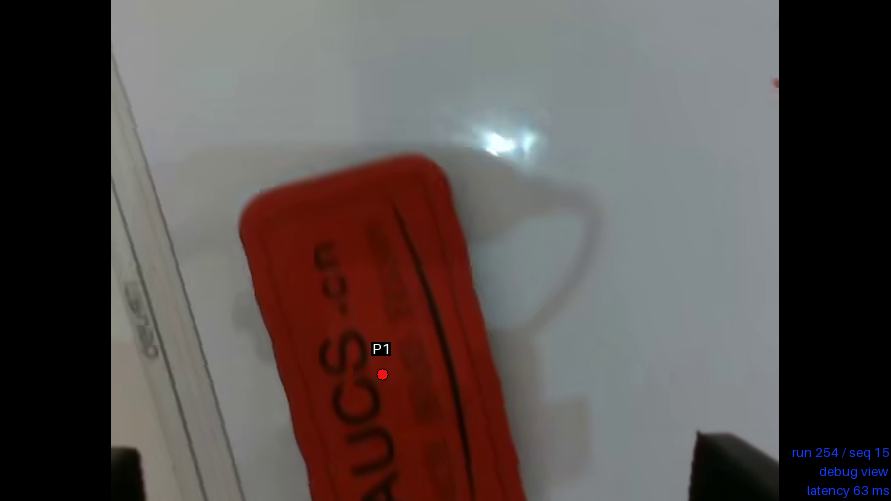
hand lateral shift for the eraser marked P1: 0.7cm to the left.
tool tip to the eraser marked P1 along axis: 7.4cm.
